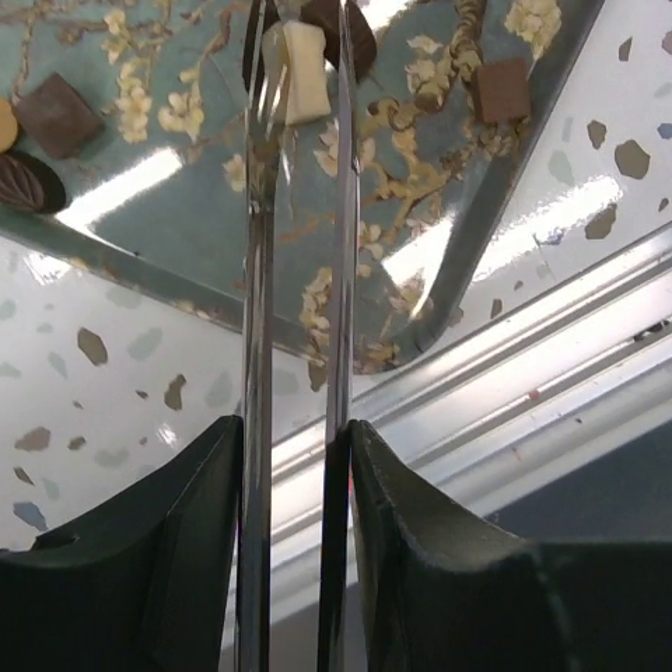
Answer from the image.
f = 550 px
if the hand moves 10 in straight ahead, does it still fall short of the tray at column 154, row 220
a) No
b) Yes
a) No

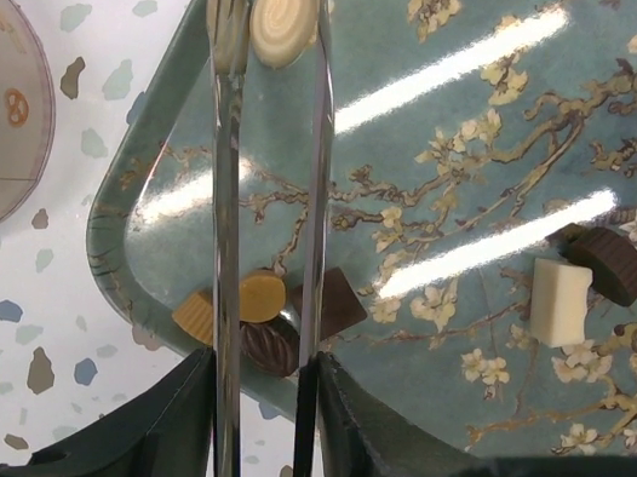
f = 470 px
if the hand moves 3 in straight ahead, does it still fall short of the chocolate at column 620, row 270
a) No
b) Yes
a) No

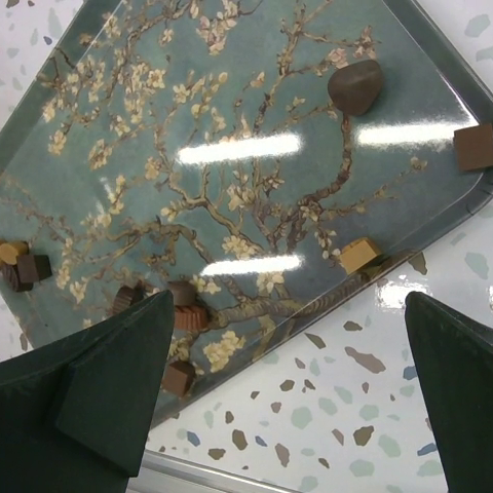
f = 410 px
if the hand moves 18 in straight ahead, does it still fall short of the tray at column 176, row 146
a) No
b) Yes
a) No

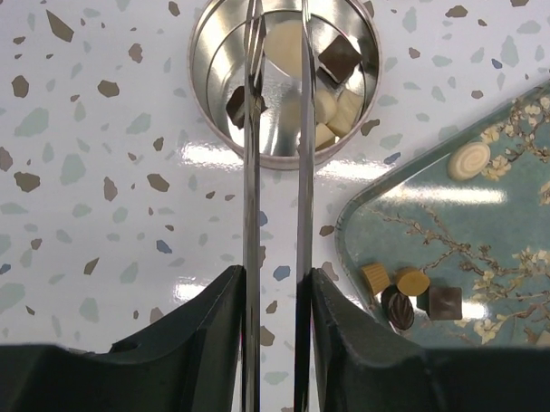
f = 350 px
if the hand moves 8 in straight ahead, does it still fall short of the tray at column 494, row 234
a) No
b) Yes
a) No

